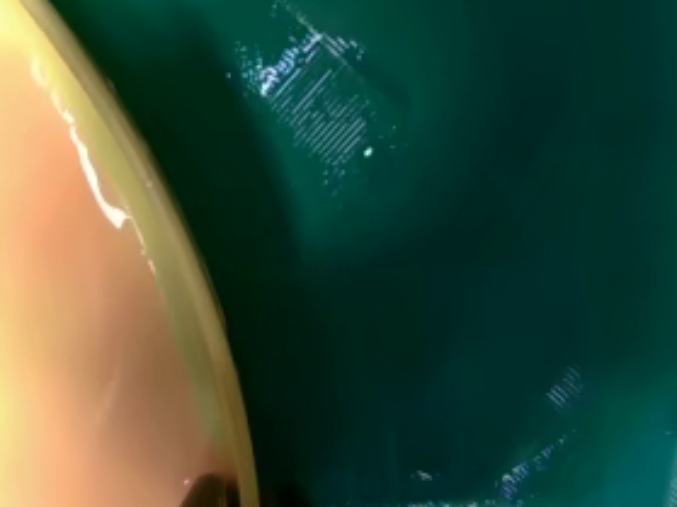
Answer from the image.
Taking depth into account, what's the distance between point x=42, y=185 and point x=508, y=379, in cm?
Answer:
5.6
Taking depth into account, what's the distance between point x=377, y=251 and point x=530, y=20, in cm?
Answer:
2.8
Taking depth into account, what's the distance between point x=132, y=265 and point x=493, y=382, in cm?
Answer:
4.2
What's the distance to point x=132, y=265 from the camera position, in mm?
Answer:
86
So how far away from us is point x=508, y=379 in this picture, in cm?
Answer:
9.0
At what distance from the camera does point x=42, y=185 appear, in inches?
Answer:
3.3
